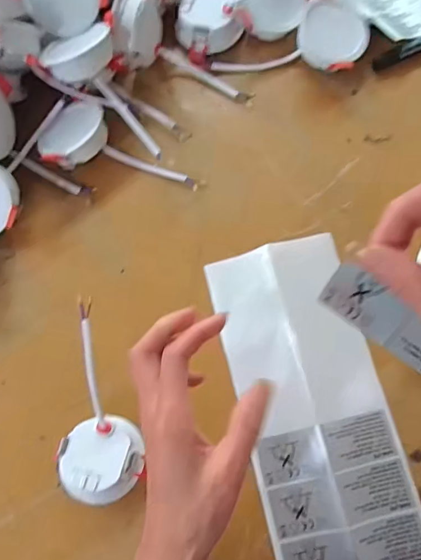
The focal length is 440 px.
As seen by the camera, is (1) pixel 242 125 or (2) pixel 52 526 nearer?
(2) pixel 52 526

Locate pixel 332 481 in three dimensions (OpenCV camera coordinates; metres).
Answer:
(0.100, 0.166, 0.347)

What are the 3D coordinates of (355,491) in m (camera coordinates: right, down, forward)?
(0.119, 0.174, 0.345)

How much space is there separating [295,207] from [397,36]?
7.87 inches

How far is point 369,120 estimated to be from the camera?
1.538 ft

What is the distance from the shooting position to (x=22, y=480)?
0.39m

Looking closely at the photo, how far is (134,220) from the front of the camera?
1.513 feet

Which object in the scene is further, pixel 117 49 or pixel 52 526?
pixel 117 49

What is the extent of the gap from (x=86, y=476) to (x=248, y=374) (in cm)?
16.1

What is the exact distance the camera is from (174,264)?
0.45m

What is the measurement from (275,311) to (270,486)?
0.15m

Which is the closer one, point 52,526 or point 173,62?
point 52,526

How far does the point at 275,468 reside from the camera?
14.31 inches

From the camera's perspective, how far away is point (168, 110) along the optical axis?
491mm

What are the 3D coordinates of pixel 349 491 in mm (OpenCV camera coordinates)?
(114, 174, 344)

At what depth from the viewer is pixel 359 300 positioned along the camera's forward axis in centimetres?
24.1

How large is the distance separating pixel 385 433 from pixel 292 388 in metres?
0.09

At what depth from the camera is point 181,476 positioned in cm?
23.4

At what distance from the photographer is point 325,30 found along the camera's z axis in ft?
1.53

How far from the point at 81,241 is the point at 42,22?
21.8 cm

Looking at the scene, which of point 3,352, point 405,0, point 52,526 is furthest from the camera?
point 405,0

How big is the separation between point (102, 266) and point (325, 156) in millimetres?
250

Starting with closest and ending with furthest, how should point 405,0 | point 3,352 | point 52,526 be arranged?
point 52,526 < point 3,352 < point 405,0
